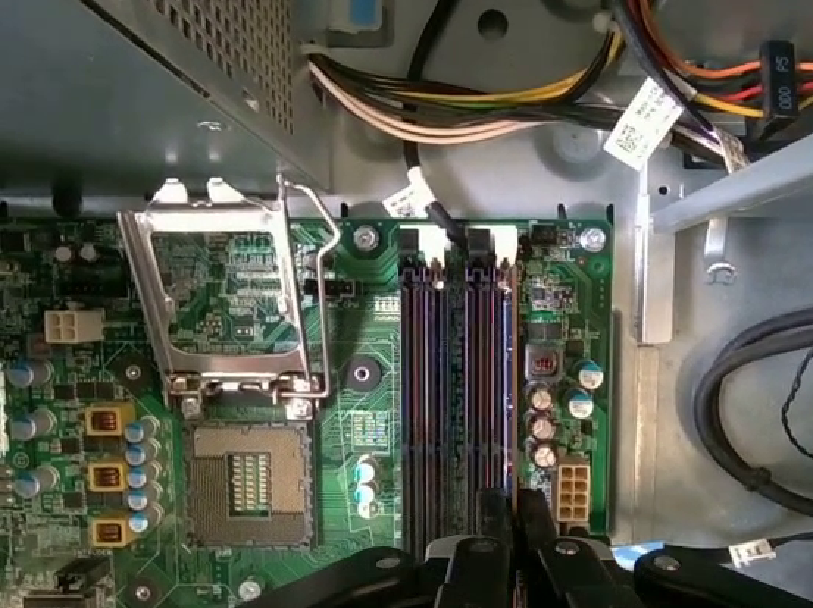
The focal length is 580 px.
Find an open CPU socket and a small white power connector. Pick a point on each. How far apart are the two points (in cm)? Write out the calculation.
Open CPU socket: at (247, 486), depth ~ 19.0 cm
Small white power connector: at (571, 494), depth ~ 18.0 cm
Gap across the image ~ 10.4 cm
Depth gap = 19.0 - 18.0 = 1.0 cm
Straight-line distance = sqrt(gap across the image**2 + depth gap**2) = sqrt(10.4**2 + 1.0**2) = 10.4 cm
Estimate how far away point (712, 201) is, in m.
0.142
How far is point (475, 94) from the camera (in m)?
0.181
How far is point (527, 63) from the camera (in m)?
0.189
